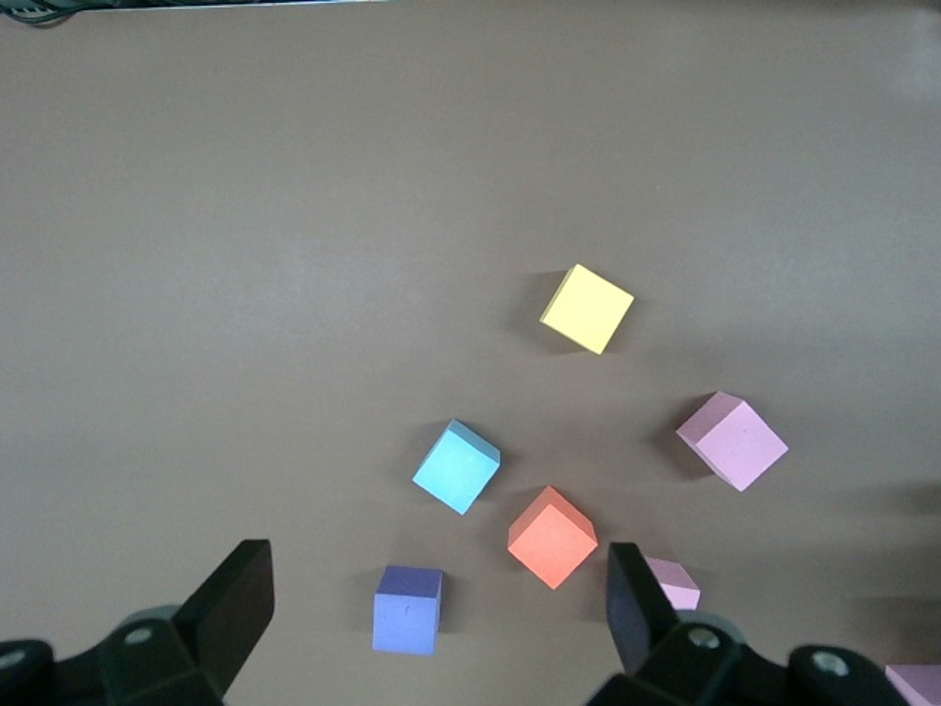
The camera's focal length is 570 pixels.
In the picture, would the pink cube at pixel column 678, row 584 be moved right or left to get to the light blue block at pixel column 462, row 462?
left
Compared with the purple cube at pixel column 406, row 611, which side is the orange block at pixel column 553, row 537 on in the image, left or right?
right
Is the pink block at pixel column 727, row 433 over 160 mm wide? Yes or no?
no
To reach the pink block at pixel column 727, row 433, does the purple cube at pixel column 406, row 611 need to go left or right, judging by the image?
right
